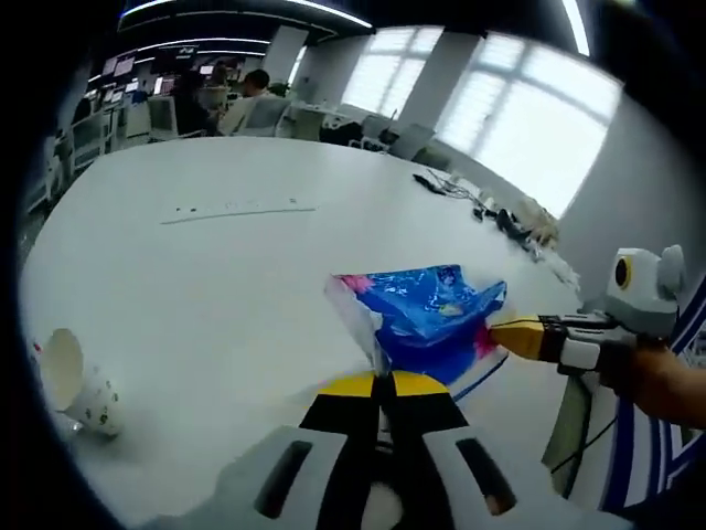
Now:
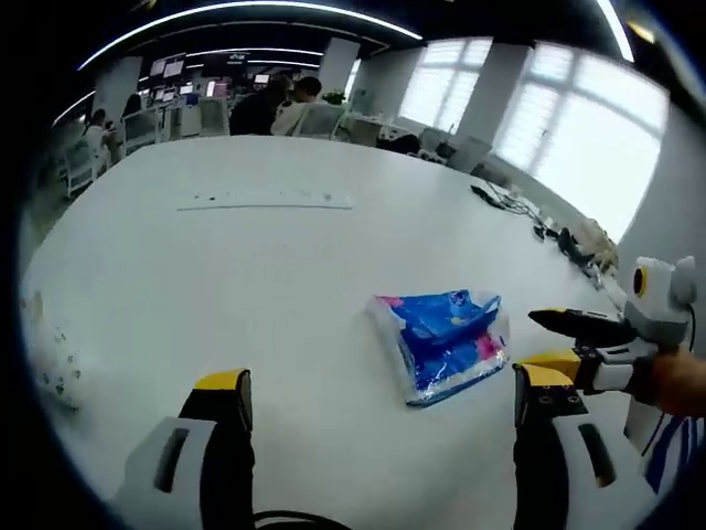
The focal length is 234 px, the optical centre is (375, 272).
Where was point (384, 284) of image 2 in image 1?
[351, 273]
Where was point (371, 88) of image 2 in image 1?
[314, 75]
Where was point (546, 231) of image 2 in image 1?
[485, 212]
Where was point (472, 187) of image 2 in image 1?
[414, 175]
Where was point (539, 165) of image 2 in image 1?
[482, 148]
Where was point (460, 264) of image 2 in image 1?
[408, 251]
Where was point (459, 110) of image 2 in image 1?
[403, 97]
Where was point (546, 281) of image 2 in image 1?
[485, 258]
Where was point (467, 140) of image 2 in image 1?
[410, 126]
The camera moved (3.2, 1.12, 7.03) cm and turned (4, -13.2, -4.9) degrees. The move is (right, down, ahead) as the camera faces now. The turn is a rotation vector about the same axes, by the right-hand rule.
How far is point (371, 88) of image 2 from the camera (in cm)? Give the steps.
In image 1: (314, 75)
Lens distortion: too large to triangulate
Depth by eye ≈ 428.6 cm
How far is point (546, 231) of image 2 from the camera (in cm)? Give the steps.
In image 1: (485, 212)
Lens distortion: too large to triangulate
Depth by eye ≈ 78.3 cm
